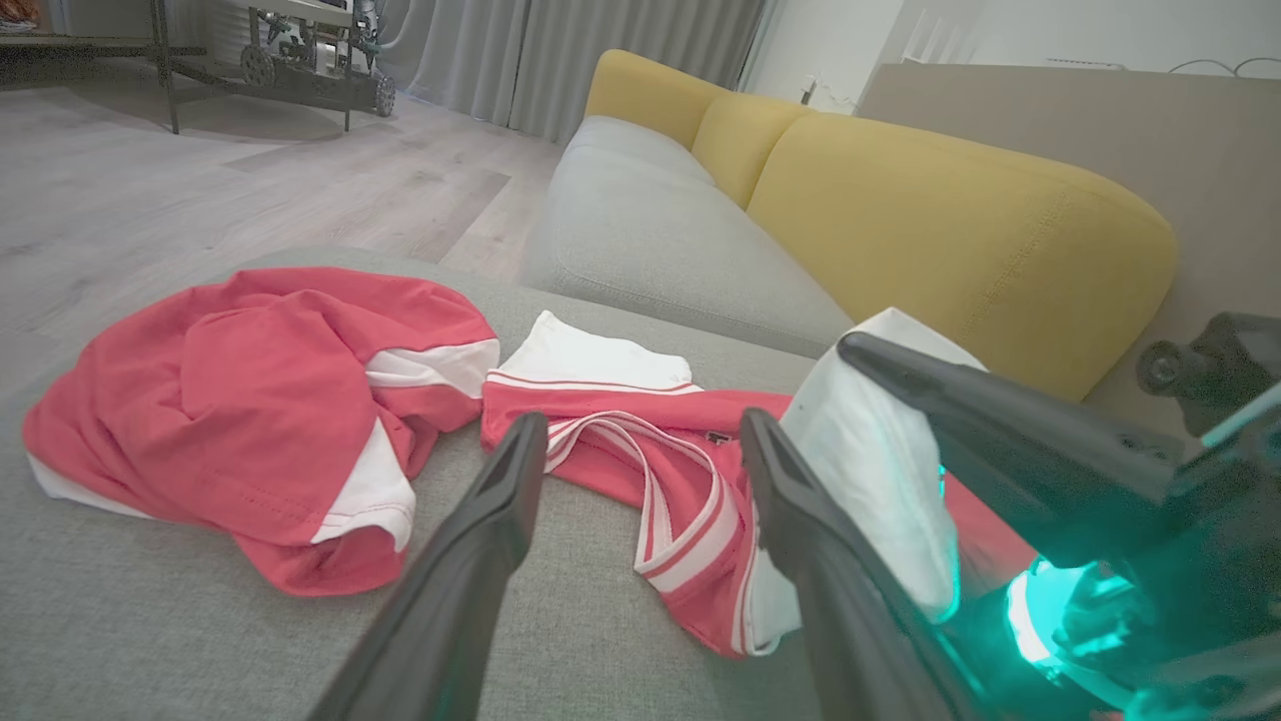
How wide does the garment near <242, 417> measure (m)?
0.159 m
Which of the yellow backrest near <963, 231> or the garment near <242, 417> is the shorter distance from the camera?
The garment
